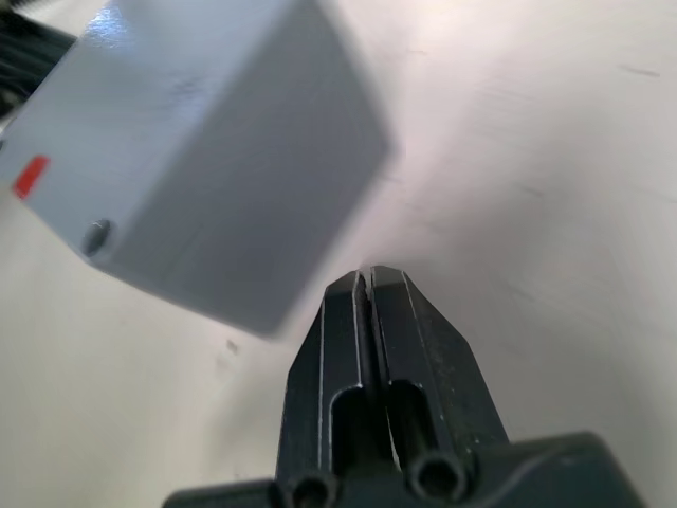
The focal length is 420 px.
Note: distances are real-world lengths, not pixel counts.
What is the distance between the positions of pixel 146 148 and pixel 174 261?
0.020 meters

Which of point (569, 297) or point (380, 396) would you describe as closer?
point (380, 396)

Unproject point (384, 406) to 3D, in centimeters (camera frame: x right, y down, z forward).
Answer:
(0.7, 2.4, 6.5)

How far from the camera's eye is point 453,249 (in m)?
0.104

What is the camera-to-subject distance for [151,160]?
67mm

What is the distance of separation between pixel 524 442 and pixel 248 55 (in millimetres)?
71

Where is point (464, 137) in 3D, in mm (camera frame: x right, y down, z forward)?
(36, -33, 118)

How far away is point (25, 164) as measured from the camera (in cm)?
8.4

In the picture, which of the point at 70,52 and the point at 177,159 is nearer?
the point at 177,159

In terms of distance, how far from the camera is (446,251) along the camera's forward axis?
4.10 inches

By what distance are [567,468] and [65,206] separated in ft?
0.276

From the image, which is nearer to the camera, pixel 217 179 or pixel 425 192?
pixel 217 179

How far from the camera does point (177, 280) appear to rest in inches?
2.90

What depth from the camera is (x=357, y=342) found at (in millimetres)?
69

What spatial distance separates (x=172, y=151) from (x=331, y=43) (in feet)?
0.118

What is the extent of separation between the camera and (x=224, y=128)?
0.070 meters

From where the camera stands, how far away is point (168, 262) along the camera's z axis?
7.2 centimetres

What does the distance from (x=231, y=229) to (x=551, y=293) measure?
0.071m

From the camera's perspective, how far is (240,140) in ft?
0.238

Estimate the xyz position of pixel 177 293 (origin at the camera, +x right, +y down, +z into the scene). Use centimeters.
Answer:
(-2.9, 0.8, 7.4)

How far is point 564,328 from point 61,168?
107mm
